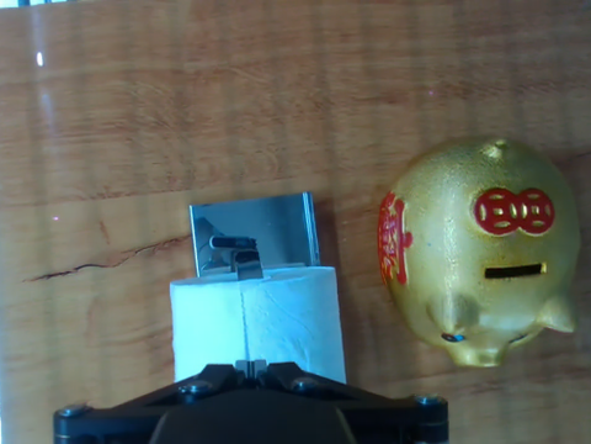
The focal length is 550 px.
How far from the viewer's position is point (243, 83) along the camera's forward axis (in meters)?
0.46

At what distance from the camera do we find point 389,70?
1.536ft

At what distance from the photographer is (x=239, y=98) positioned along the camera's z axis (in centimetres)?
45.6

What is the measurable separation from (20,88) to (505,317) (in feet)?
1.31

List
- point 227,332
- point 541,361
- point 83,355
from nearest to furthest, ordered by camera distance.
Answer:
point 227,332 → point 83,355 → point 541,361

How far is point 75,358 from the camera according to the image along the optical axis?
0.44 meters

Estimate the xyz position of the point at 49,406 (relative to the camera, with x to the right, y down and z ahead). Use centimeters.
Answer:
(-19.4, 14.6, 43.2)

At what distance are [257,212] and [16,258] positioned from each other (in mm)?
196

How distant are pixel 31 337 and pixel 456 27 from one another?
42.9 cm

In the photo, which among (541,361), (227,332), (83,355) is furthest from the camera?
(541,361)

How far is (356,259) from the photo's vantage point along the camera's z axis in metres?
0.46

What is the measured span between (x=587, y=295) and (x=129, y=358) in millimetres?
377

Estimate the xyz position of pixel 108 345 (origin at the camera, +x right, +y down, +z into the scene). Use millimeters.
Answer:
(-149, 99, 438)

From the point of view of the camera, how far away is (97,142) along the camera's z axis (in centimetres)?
44.3

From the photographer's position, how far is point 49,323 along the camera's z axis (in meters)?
0.43

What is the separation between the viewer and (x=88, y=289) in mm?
438

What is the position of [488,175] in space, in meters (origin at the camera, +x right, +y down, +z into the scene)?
(0.120, -0.029, 0.356)

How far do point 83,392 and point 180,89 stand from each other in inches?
10.06

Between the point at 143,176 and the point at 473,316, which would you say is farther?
the point at 143,176

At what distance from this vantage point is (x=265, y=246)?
447 mm

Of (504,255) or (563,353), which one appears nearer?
(504,255)

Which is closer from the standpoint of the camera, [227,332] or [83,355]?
[227,332]

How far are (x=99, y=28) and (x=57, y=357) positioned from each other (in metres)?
0.27
